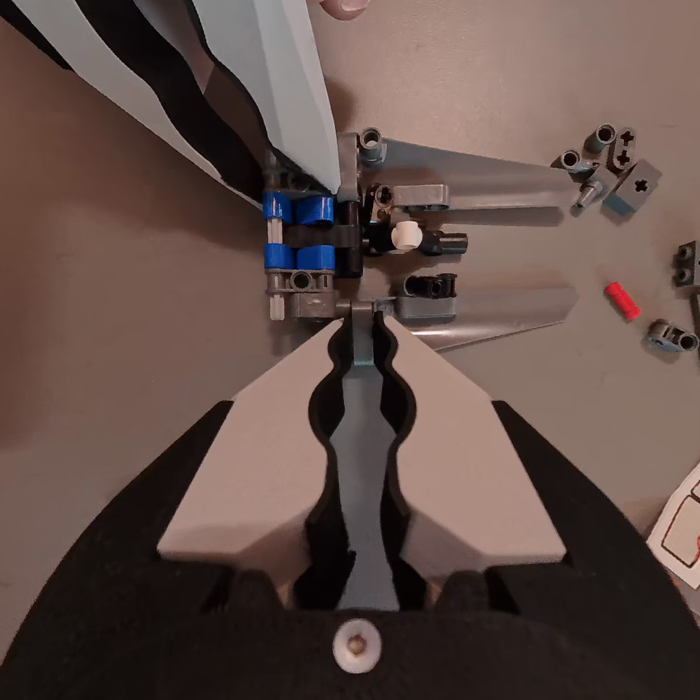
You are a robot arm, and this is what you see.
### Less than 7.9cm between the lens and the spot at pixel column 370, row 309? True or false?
False.

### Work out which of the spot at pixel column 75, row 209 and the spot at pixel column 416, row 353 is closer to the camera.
The spot at pixel column 416, row 353.

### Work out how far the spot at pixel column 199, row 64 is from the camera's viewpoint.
13.4cm.

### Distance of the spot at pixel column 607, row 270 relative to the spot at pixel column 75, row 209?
20.5cm.

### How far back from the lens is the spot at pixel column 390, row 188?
14.2cm.

